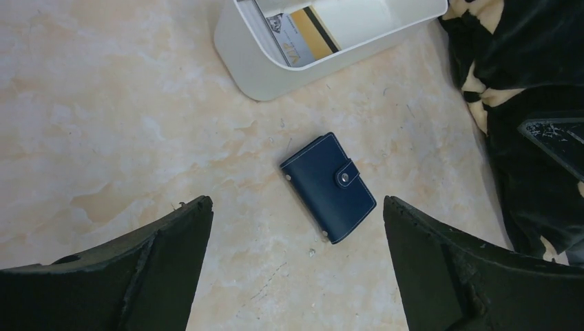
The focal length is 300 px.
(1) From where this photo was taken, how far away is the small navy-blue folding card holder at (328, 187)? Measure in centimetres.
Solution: 33 centimetres.
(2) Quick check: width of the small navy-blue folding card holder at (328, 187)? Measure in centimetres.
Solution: 11 centimetres.
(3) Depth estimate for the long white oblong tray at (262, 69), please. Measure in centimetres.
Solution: 27 centimetres.
